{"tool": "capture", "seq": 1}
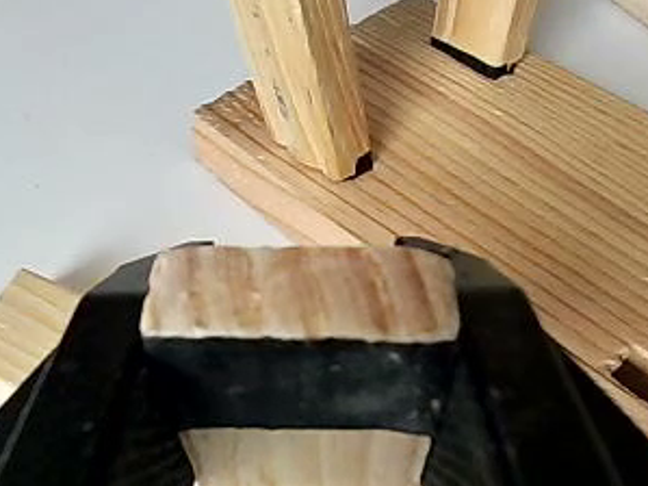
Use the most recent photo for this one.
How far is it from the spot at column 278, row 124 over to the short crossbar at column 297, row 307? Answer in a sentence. A straight line from the spot at column 278, row 124 to the short crossbar at column 297, row 307 would be 16.3 cm long.
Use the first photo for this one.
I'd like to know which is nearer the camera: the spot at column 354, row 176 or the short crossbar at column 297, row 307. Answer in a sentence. Between the spot at column 354, row 176 and the short crossbar at column 297, row 307, the one that comes first in depth is the short crossbar at column 297, row 307.
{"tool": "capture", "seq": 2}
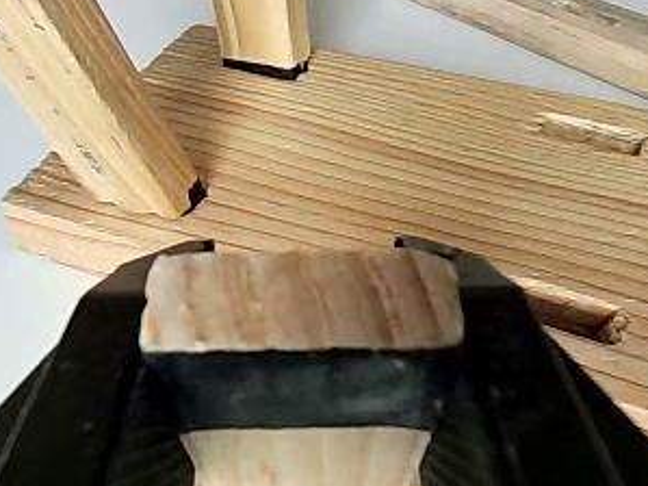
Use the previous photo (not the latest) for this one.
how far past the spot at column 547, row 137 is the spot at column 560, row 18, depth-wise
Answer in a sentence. Subtracting the depth of the spot at column 547, row 137 from that of the spot at column 560, row 18 gives 8.8 cm.
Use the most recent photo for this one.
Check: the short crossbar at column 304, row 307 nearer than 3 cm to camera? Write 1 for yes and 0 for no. 0
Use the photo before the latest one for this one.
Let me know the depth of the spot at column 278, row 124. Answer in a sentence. From the lens, the spot at column 278, row 124 is about 22.4 cm away.
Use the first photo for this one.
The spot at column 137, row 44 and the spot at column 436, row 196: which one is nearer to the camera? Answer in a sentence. Comparing the spot at column 137, row 44 and the spot at column 436, row 196, the smaller distance from the camera belongs to the spot at column 436, row 196.
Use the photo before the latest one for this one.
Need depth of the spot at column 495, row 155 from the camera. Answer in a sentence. From the look of it, the spot at column 495, row 155 is 24.3 cm from the camera.
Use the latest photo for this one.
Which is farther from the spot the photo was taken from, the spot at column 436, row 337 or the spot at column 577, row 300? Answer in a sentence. Of the spot at column 436, row 337 and the spot at column 577, row 300, the one sitting further away is the spot at column 577, row 300.
